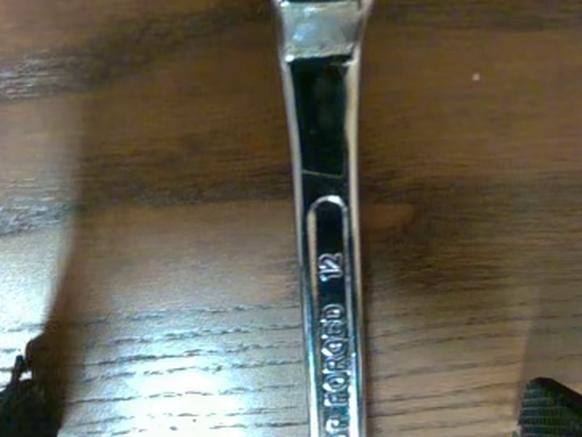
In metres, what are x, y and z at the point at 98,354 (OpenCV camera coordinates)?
(-0.035, 0.025, 0.093)

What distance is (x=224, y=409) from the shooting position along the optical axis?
9.7 cm

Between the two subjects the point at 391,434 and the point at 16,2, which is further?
the point at 391,434

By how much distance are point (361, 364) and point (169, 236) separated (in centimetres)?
4.1

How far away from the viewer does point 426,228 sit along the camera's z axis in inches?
3.48

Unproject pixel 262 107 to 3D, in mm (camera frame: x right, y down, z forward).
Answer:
(-5, -17, 82)

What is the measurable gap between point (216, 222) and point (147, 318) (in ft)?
0.072

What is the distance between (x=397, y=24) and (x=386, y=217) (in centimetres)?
3.0

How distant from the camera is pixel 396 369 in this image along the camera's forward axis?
96 millimetres

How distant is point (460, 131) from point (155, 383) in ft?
0.229

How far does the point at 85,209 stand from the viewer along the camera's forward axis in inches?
3.35

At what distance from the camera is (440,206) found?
3.44 inches

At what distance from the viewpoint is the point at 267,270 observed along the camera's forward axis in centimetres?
9.0

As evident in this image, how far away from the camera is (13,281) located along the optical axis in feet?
0.290

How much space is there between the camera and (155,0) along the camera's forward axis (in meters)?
0.076

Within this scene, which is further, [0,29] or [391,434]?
[391,434]

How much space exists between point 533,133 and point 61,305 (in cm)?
8.5

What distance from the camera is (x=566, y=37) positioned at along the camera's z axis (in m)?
0.080

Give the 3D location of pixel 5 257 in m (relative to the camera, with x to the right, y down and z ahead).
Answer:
(-0.049, 0.007, 0.087)

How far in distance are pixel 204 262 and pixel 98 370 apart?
0.030 meters
